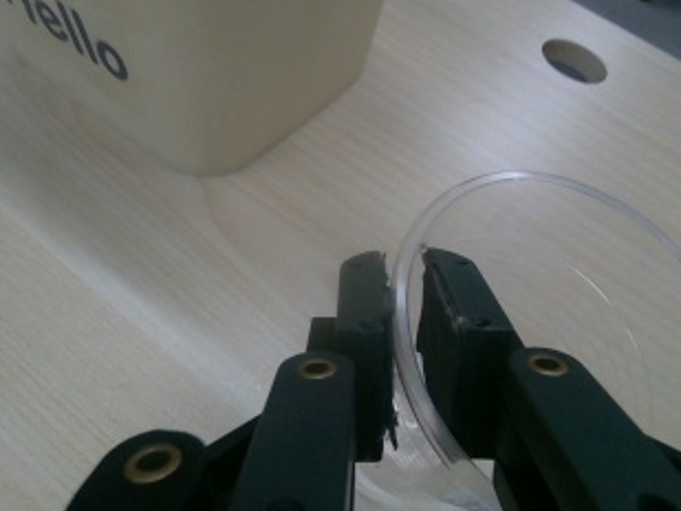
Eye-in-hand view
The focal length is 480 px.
Q: Tell me how much more distant point (532, 93) is than point (320, 382). Give it in inches. Number only.
A: 9.1
Q: Answer this for the image: point (534, 390) closer to the camera than point (124, 377)?
A: yes
Q: In terms of distance from the camera, does point (67, 412) exceed point (673, 373)?
A: no
Q: More than 1 inch between the camera and point (507, 490)?
A: yes
